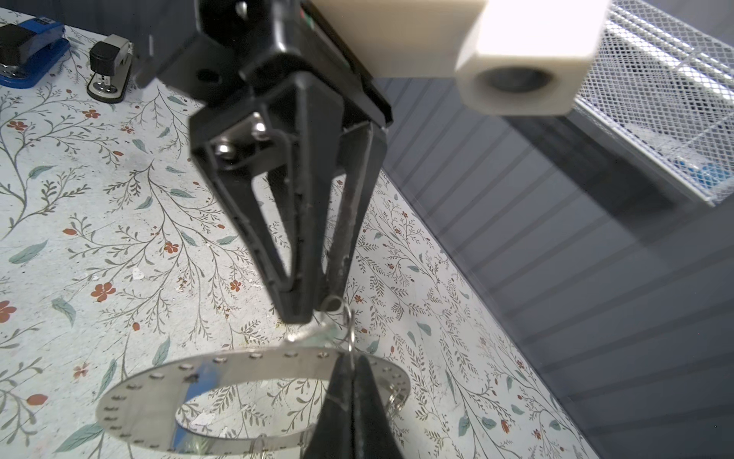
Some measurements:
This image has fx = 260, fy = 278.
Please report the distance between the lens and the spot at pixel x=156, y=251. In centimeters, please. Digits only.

30.6

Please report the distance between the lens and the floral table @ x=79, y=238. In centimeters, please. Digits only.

27.6

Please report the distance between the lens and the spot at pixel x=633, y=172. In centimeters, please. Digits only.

41.4

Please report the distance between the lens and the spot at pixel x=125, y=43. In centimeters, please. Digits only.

43.6

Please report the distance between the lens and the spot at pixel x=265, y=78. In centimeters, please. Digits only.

8.3

